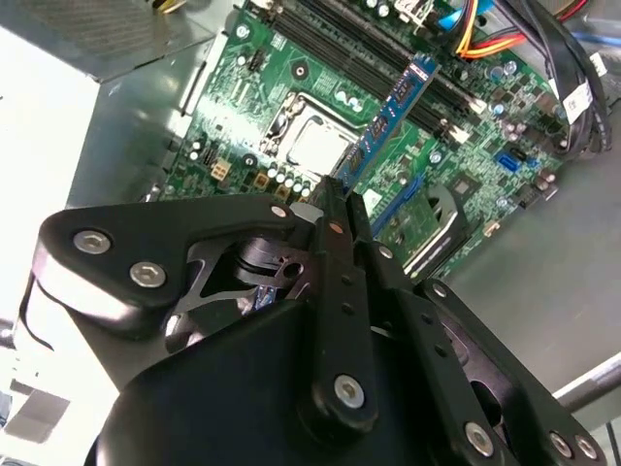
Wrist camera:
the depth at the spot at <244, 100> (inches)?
10.5 in

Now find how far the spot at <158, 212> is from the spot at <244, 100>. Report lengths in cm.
19.6 cm

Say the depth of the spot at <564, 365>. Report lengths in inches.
8.3 in

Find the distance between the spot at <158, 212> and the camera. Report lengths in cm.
9.0 cm

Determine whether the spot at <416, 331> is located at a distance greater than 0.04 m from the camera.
yes

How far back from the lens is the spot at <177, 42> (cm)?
20.2 cm

